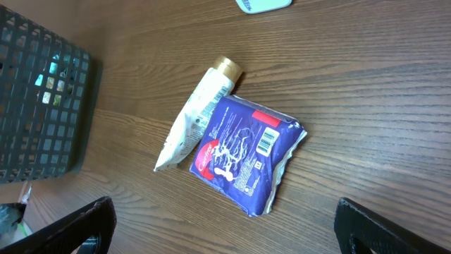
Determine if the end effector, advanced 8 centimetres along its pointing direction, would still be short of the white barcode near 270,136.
yes

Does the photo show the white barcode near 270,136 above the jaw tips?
yes

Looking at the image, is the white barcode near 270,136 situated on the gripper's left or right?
right

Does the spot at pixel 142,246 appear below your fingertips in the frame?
yes

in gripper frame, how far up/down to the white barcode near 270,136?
down by 5.6 centimetres

